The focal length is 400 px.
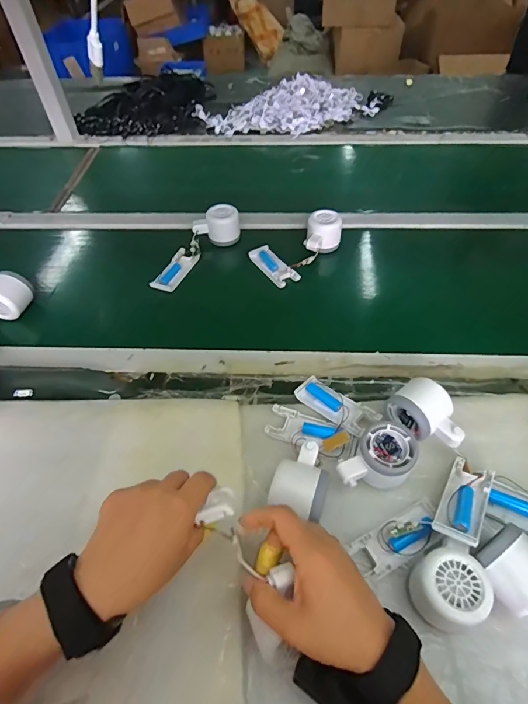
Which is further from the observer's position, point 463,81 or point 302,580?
point 463,81

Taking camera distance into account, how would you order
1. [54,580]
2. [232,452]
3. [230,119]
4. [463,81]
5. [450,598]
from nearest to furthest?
[54,580], [450,598], [232,452], [230,119], [463,81]

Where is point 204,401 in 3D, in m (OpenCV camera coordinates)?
(-0.076, 0.063, 0.507)

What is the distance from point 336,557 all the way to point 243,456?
0.181 meters

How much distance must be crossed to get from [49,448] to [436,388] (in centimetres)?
46.0

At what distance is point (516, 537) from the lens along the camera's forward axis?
0.352 metres

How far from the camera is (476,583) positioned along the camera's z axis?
335mm

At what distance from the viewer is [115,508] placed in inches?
12.46

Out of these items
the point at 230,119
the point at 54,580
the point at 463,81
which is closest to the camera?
the point at 54,580

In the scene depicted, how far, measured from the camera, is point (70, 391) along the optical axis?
1.717 feet

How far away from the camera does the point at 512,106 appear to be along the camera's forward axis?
1.073 m

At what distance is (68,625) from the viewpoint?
271mm

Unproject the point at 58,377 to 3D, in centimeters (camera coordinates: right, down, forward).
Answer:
(-27.7, 3.5, 53.7)

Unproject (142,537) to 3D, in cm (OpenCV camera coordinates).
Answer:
(-9.2, 14.1, 30.3)

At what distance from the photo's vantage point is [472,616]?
0.323 m

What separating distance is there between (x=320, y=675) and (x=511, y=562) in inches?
7.32

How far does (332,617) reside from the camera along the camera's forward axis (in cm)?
27.7

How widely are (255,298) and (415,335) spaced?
0.327 metres

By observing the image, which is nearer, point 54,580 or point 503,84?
point 54,580

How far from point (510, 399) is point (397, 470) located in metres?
0.207

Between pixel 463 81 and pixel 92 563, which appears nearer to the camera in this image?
pixel 92 563

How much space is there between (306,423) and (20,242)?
2.168 feet

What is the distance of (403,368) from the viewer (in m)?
0.533
